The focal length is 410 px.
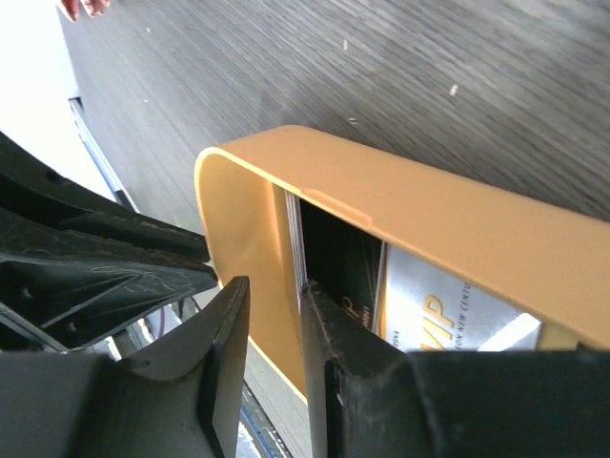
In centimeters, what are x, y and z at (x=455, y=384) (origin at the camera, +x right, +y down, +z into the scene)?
(1.2, 1.2, 3.3)

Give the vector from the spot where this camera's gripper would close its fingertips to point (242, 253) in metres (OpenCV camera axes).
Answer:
(-0.018, -0.008, 0.044)

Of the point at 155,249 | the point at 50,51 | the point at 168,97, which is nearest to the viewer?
the point at 155,249

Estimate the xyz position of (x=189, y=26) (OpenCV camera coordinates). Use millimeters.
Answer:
(-63, -110, 221)

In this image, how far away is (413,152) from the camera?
0.433 ft

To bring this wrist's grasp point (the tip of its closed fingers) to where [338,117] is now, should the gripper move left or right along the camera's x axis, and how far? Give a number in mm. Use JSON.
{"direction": "right", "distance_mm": 24}

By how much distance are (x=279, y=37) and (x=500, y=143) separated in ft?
0.32

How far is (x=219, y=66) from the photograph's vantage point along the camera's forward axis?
21.0 cm

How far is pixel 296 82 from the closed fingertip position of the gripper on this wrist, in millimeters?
81

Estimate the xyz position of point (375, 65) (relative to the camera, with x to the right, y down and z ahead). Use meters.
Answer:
(0.022, -0.051, 0.130)

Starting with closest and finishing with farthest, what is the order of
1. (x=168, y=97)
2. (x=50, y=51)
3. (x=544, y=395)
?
(x=544, y=395), (x=168, y=97), (x=50, y=51)

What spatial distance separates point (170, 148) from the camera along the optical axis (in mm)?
329

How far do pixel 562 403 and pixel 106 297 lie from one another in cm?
19.0

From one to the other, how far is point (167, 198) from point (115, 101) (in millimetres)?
120

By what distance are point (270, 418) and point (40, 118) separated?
1.940 feet

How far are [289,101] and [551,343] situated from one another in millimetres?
127

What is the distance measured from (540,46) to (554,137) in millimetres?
20

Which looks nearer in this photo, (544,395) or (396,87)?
(544,395)

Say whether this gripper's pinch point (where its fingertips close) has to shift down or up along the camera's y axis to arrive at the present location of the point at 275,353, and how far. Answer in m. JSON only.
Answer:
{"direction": "down", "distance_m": 0.040}

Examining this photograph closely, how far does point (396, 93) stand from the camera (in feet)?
0.42

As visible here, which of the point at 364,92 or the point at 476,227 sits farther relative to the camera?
the point at 364,92

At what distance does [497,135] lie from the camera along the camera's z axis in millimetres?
108

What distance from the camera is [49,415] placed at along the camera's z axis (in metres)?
0.03

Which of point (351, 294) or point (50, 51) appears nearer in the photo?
point (351, 294)

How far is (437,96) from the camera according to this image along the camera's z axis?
0.385 feet

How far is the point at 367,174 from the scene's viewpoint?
0.385 feet

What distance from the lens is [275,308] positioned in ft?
0.68
